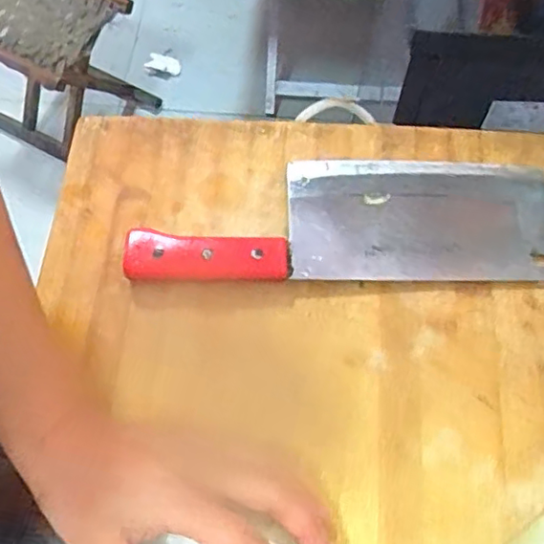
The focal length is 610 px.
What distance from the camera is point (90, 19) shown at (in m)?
1.12

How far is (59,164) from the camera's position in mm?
1310

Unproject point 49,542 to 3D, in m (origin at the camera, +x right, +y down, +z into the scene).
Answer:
(-0.110, 0.133, 0.294)

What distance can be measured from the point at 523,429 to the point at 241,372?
159mm

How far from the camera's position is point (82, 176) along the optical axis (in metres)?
0.41

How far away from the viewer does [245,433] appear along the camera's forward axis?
1.109 ft

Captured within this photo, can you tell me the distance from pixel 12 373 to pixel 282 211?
0.19 meters

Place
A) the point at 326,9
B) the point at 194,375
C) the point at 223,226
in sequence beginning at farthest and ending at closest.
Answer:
1. the point at 326,9
2. the point at 223,226
3. the point at 194,375

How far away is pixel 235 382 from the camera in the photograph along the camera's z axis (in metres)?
0.35

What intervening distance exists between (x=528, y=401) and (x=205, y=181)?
23.7 cm

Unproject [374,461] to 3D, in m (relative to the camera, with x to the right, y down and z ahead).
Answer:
(0.056, 0.103, 0.334)

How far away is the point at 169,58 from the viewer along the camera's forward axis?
143.7 cm

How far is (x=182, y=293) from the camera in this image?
376 mm

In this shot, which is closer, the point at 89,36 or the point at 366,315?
the point at 366,315

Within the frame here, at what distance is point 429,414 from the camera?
1.129 ft

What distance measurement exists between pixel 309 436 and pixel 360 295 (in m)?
0.09

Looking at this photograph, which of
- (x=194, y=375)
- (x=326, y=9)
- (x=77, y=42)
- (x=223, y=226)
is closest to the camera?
(x=194, y=375)

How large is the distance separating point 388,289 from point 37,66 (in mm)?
914

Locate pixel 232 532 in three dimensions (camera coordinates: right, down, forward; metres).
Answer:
(-0.017, 0.115, 0.268)

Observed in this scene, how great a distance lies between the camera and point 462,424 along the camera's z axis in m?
0.34

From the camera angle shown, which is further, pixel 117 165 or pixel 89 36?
pixel 89 36

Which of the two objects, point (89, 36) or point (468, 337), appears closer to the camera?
point (468, 337)
